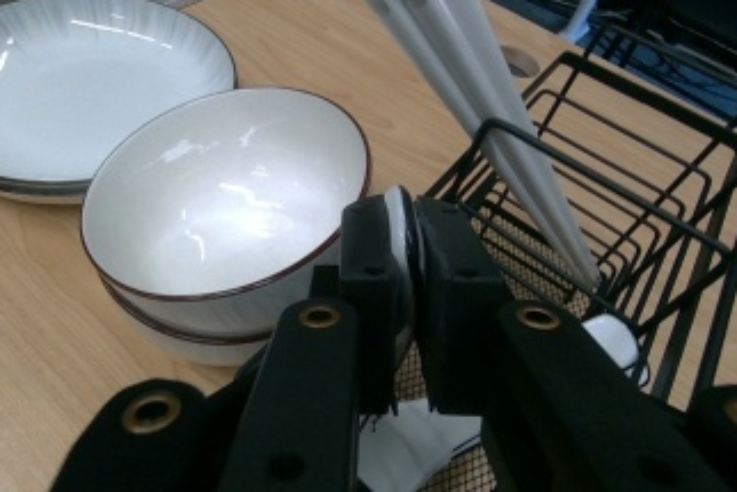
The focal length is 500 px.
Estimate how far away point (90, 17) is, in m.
0.345
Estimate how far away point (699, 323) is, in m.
0.300
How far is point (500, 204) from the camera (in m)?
0.292
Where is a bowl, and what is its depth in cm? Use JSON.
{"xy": [220, 193], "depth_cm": 23.4}
